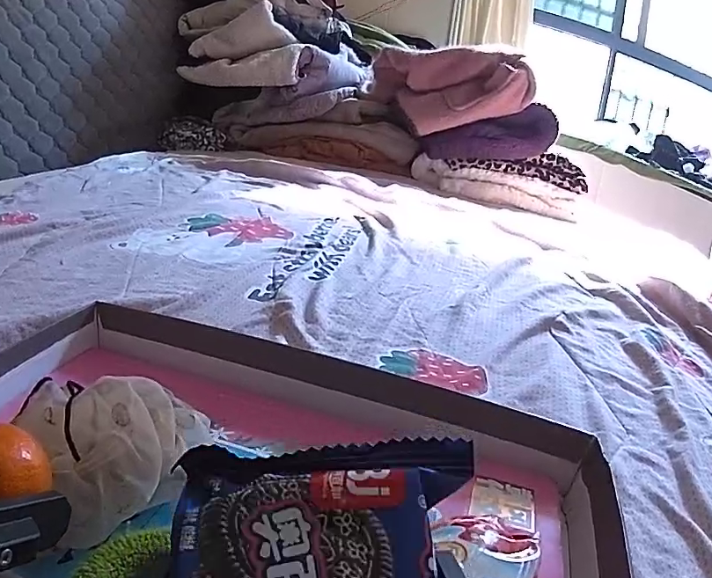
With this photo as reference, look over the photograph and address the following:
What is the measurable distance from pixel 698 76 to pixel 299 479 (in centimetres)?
371.2

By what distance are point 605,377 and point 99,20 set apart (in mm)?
1162

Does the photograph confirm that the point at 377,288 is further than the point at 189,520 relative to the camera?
Yes

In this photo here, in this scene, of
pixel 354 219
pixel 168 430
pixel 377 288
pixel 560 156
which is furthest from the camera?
pixel 560 156

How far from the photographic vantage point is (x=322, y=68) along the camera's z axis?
1.203 metres

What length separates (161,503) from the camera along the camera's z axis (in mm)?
175

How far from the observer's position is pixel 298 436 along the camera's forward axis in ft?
0.844

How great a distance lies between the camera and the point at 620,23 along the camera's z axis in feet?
9.223

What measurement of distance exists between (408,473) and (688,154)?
3251 millimetres

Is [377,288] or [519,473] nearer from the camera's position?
[519,473]

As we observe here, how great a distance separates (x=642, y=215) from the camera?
249.7cm

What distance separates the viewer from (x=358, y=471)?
10.4 centimetres

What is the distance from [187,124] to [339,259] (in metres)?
0.927

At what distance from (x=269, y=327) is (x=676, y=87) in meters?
3.494

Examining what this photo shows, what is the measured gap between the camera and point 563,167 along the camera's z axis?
1.152 metres

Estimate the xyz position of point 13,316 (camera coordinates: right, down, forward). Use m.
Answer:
(-0.240, 0.007, 0.330)

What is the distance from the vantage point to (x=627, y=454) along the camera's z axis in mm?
296

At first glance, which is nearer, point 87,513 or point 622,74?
point 87,513

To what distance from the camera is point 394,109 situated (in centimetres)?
120.5

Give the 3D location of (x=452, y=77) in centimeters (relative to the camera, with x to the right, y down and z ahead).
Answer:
(21.1, -46.6, 110.0)

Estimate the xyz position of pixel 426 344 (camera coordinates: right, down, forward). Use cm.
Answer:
(5.1, 3.9, 38.6)

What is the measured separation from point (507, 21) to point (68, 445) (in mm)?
2609

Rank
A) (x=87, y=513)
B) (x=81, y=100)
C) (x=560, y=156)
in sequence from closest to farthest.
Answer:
(x=87, y=513), (x=81, y=100), (x=560, y=156)
